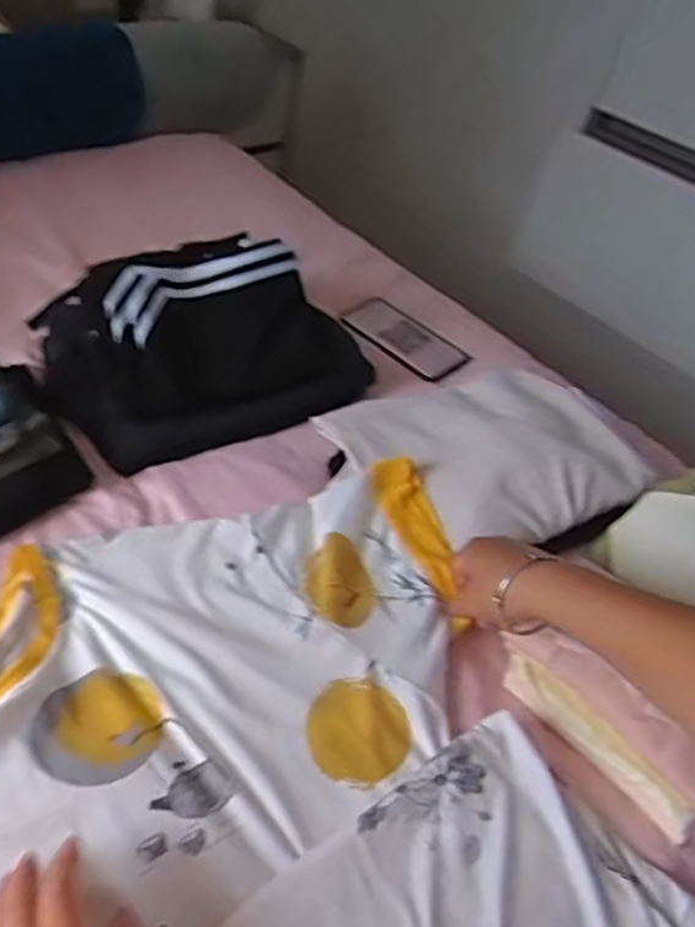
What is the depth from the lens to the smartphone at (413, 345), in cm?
98.5
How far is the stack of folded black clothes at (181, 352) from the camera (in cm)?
83.7
